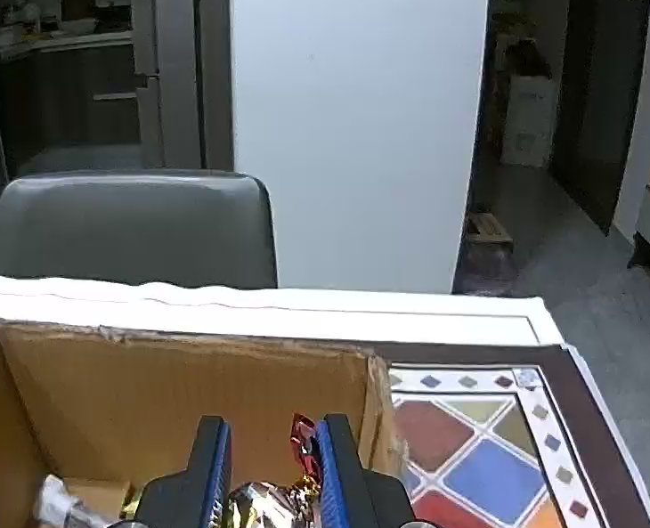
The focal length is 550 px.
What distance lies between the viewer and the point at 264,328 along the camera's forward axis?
0.553 meters

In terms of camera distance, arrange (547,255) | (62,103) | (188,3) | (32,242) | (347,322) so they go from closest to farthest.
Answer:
(347,322) → (32,242) → (188,3) → (547,255) → (62,103)

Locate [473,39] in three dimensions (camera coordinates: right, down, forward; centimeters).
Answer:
(35.5, -52.3, 118.2)

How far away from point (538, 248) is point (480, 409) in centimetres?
209.3

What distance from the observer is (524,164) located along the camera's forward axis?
335.5 centimetres

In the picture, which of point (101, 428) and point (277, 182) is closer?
point (101, 428)

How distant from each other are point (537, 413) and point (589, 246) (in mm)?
2270

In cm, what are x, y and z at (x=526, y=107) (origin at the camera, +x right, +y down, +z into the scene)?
(126.8, -97.3, 317.3)

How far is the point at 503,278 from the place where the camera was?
5.638ft

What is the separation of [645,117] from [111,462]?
2570 mm

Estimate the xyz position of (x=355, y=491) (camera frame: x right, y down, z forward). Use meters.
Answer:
(0.006, 0.040, 0.091)

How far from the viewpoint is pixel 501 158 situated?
3.346m

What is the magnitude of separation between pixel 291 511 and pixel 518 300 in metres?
0.564

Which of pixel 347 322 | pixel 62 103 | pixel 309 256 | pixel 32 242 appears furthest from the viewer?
pixel 62 103

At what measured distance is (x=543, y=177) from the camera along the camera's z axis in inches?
127.46

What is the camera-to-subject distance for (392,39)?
1185 millimetres

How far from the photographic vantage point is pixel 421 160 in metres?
1.330

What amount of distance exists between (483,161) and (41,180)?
3121 mm

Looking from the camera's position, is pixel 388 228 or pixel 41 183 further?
pixel 388 228

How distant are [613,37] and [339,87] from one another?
6.886ft

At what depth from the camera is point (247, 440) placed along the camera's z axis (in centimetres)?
31.7

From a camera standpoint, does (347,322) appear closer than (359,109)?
Yes

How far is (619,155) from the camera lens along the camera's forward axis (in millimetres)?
2449
